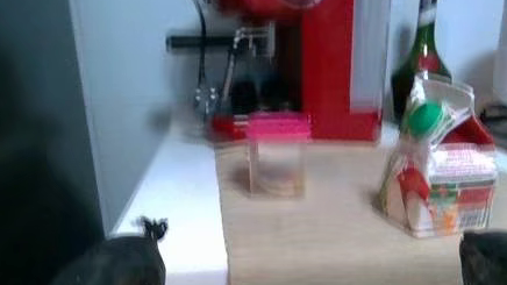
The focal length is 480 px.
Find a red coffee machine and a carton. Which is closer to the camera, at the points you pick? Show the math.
Red coffee machine: pixel (299, 35), depth ≈ 64.5 cm
Carton: pixel (437, 177), depth ≈ 35.4 cm
Comparison: 35.4 < 64.5
Answer: carton
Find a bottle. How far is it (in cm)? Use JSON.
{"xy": [423, 30], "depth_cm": 76.5}
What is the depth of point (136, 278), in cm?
8.2
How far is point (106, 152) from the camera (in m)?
0.896
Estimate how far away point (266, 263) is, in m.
0.361
